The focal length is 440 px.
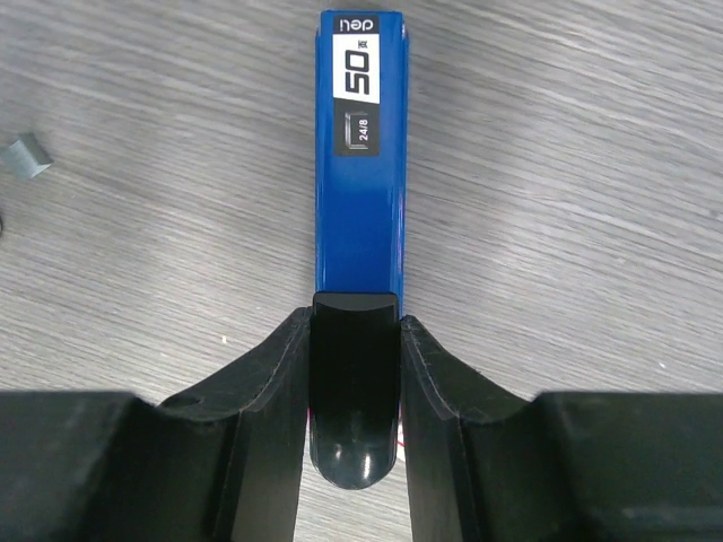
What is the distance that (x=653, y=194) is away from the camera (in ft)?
0.540

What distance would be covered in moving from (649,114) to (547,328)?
0.089m

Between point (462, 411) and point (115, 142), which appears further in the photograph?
point (115, 142)

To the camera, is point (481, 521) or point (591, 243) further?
point (591, 243)

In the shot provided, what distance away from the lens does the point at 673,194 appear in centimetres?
16.4

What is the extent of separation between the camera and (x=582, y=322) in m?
0.184

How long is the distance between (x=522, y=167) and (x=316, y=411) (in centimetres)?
11.4

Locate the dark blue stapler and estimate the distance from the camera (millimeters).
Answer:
(359,169), 126 millimeters

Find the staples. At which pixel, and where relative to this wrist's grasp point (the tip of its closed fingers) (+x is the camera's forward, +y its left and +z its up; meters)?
(25, 156), offset (0.030, 0.136, 0.065)

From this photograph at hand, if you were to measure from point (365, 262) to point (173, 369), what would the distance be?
0.131 meters

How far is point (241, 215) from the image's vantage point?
181 millimetres

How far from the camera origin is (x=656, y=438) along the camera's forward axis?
0.032 meters

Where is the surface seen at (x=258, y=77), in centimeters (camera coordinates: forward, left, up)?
(16.3, 3.9, 7.2)

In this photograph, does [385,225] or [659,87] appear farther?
[659,87]

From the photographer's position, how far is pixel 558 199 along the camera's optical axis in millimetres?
168

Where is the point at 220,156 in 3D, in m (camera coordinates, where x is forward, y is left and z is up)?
(0.174, 0.056, 0.045)

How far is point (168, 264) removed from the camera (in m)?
0.192

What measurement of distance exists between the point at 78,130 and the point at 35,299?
85 mm

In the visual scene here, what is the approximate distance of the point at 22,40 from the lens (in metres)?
0.166
